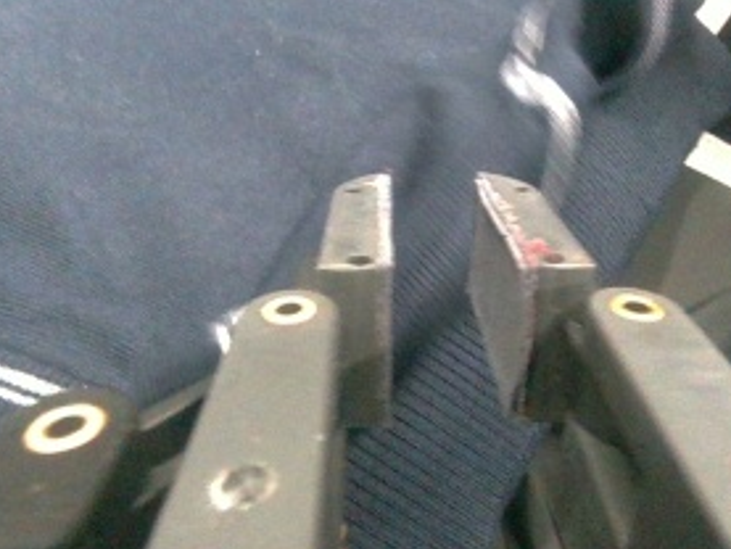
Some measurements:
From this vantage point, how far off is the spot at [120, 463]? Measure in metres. From the viewpoint of this photo, the spot at [120, 463] is 0.060 metres away.
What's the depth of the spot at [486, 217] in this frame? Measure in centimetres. Along the camera's viewing axis, the spot at [486, 217] is 10.4 centimetres out.
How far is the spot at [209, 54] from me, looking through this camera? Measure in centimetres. The range from the camera to the spot at [209, 54] is 24.7 centimetres.
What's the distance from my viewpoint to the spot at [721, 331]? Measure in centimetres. The spot at [721, 331] lies at roughly 24.2 centimetres from the camera.
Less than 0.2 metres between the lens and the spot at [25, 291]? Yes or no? yes
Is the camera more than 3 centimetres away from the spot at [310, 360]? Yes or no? yes
